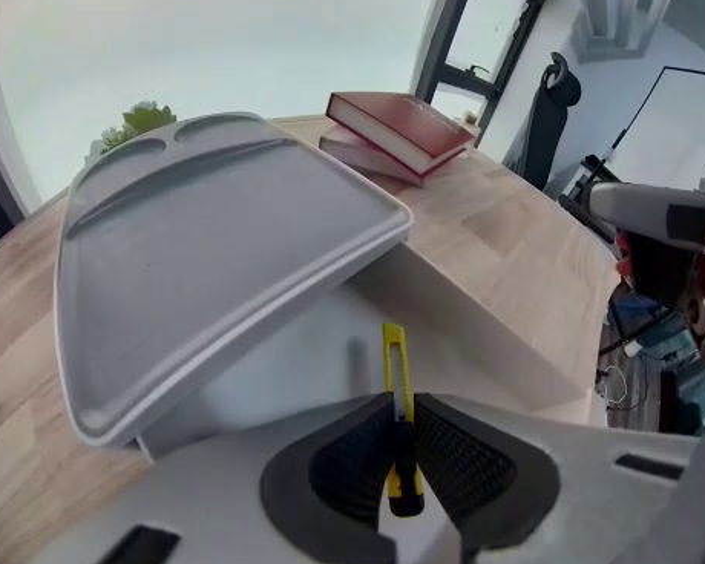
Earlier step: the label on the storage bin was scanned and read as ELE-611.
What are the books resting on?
The wooden table
Next, the distance between the white box located at x=511, y=330 and the grey moulded lid located at x=196, y=255. [inches] Tell me briefly.
Roughly 6.8 in in a straight line.
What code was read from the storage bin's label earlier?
The label was read as ELE-611.
If I'm looking through this camera, how far away is the grey moulded lid located at x=196, y=255? [inches] Tell me briefly.
Roughly 4.2 in from the viewpoint.
Please verify whether the lens is less than 10 in from the white box located at x=511, y=330.
yep
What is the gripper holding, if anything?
A yellow and black utility knife
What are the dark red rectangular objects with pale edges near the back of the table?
They are hardcover books.
Which is nearer to the camera, would you say: the surface at x=509, y=288 or the surface at x=252, y=233? Answer in a sentence.
The surface at x=252, y=233 is nearer.
